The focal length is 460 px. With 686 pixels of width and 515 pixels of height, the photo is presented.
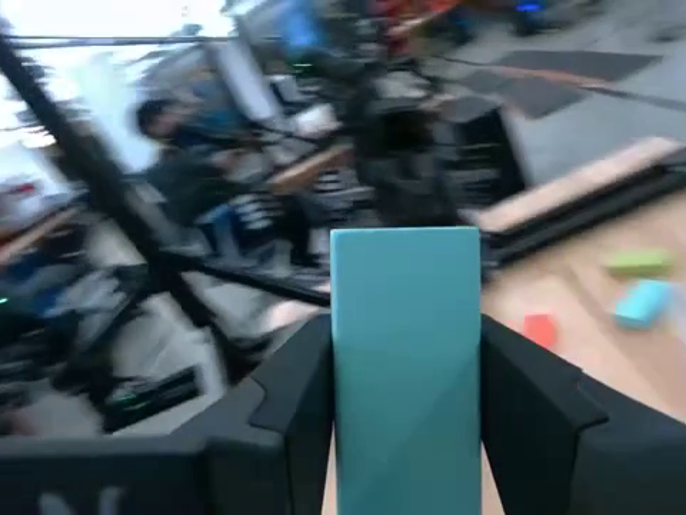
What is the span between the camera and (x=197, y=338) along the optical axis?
695mm

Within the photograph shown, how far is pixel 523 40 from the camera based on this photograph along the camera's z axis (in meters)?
5.583

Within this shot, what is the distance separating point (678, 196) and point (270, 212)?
5.394 ft

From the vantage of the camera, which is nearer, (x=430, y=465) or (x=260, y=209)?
(x=430, y=465)

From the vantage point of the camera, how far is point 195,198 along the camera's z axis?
2.128 meters

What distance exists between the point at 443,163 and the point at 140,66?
4.442 meters

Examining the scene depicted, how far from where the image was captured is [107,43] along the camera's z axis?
4.007 m

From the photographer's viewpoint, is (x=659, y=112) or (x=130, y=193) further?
(x=659, y=112)

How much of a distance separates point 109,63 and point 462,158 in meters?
4.469

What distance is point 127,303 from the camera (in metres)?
0.845

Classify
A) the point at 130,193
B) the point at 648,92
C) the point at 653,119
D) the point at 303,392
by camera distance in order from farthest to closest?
the point at 648,92, the point at 653,119, the point at 130,193, the point at 303,392

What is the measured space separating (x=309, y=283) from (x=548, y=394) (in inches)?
25.01

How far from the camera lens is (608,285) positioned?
0.517 meters

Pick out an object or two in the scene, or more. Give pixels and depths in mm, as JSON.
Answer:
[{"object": "light blue block", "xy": [406, 344], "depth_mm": 87}]

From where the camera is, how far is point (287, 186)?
193.9 cm

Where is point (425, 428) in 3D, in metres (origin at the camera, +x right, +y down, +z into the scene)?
(0.016, 0.032, 0.086)

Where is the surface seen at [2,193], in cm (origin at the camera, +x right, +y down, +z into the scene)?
(-280.9, -52.6, 390.2)

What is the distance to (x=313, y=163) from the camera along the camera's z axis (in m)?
1.902
